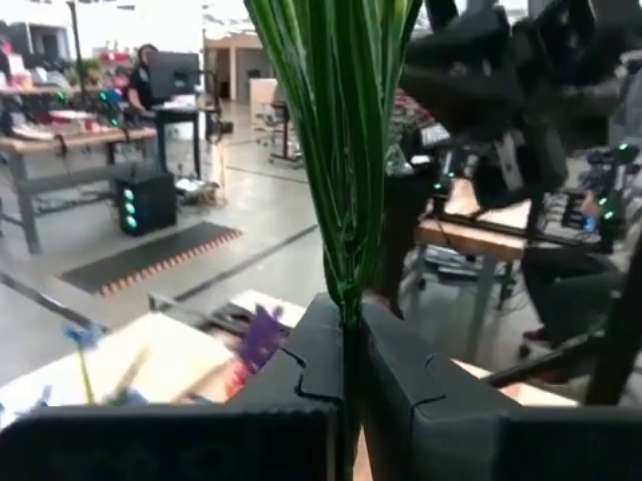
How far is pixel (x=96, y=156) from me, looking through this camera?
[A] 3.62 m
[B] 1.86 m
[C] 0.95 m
A
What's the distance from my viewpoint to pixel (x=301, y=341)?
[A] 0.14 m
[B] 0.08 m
B
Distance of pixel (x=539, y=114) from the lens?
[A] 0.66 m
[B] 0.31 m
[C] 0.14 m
B
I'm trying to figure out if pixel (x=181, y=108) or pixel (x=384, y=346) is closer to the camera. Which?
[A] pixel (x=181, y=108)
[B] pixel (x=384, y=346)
B
